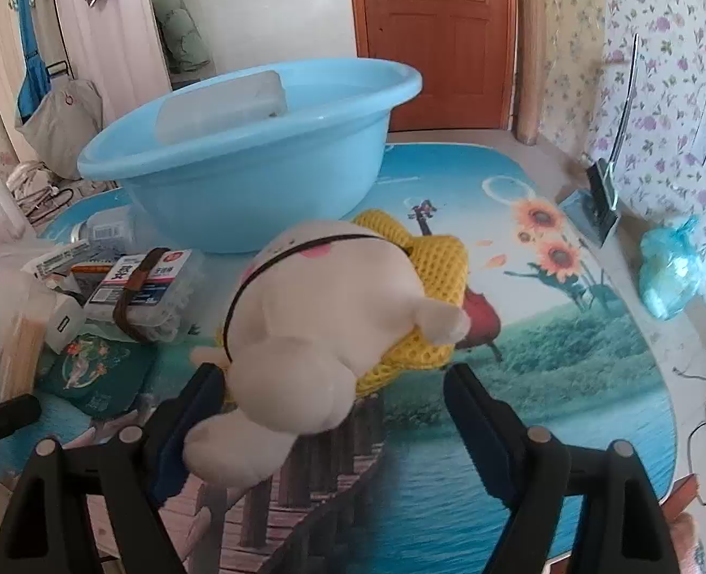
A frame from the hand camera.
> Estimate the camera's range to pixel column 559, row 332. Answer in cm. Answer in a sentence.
The range from the camera to pixel column 559, row 332 is 15.3cm.
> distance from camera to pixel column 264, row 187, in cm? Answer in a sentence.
The distance from the camera to pixel column 264, row 187 is 16.0cm.
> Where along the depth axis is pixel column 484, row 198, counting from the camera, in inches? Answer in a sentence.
The z-distance from the camera to pixel column 484, row 198 is 9.7in.
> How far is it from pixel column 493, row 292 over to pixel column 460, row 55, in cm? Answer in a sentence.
The actual distance between pixel column 493, row 292 and pixel column 460, row 55 is close to 173.3cm.
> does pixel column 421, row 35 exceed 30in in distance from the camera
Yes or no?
yes
